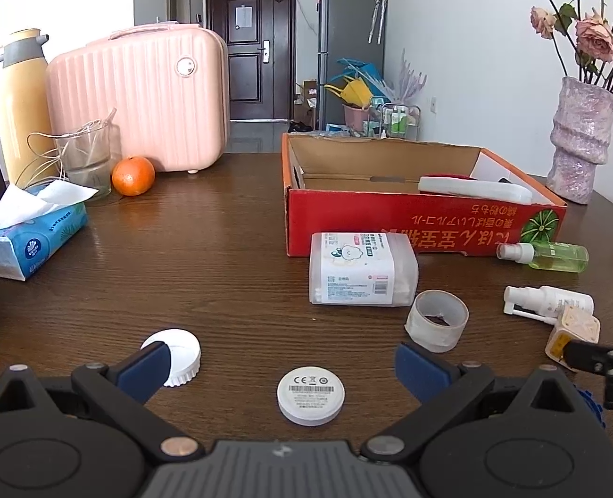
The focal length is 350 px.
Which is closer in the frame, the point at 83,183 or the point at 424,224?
the point at 424,224

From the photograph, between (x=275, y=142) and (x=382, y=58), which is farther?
(x=275, y=142)

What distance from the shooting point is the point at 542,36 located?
48.4 centimetres

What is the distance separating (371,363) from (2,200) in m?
0.36

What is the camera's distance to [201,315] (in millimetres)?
265

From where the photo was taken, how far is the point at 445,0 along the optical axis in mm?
1416

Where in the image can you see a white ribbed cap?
(177,358)

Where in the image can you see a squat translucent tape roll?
[436,320]

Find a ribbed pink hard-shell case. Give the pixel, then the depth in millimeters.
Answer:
(144, 94), 451 millimeters

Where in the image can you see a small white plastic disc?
[310, 395]

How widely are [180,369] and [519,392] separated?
18.9 centimetres

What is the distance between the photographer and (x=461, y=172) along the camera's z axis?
53.6cm

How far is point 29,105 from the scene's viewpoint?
435mm

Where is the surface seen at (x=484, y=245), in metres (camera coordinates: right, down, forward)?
(0.192, -0.004, 0.346)

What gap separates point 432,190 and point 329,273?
0.797ft

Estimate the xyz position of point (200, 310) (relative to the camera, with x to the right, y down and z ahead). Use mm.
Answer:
(-85, 49, 271)

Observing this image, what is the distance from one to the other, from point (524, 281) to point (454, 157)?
0.27 metres

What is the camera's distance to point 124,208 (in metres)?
0.43

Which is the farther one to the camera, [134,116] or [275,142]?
[275,142]

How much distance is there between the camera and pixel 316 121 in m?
3.22

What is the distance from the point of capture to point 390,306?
0.27 metres
